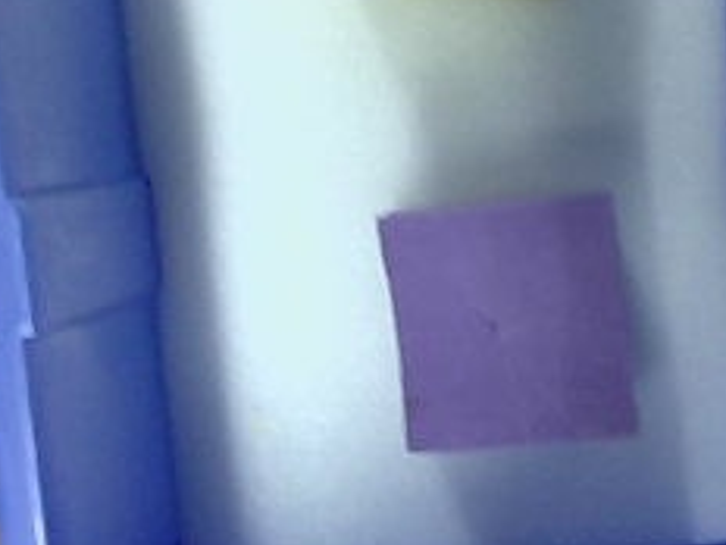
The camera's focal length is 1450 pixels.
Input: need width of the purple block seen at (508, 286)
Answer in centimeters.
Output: 5.6
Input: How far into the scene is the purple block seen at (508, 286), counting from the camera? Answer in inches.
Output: 14.1
